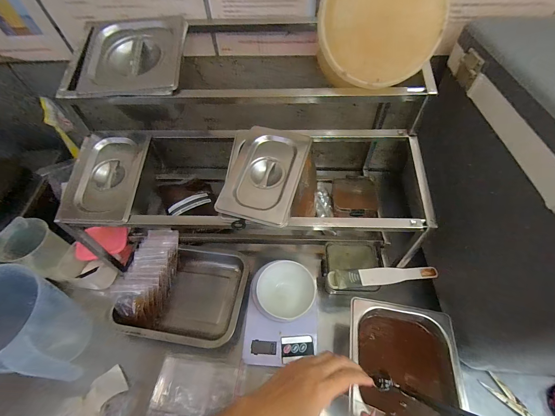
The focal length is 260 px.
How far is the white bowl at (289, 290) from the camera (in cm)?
51.2
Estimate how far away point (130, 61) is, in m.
0.44
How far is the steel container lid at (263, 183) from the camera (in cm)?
42.9
